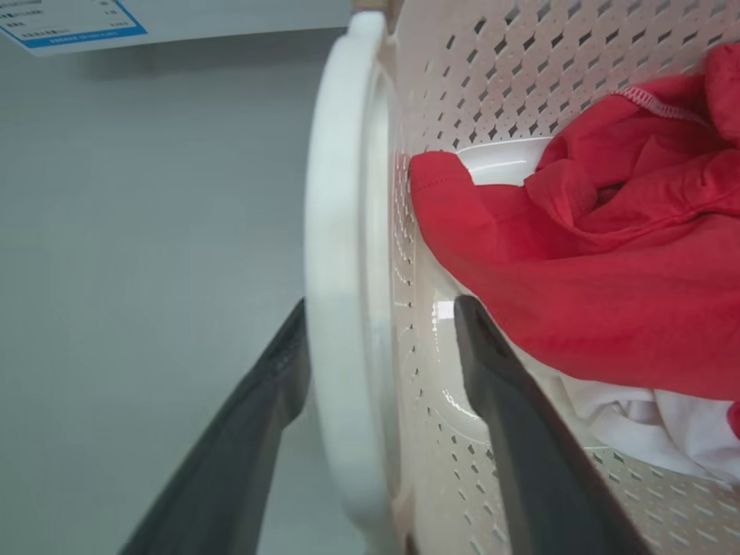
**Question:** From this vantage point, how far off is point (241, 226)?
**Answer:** 24.9cm

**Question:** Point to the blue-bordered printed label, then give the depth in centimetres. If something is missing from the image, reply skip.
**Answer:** (55, 18), 20.8cm

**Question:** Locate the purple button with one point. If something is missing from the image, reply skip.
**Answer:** skip

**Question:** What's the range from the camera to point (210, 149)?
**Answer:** 25.5cm

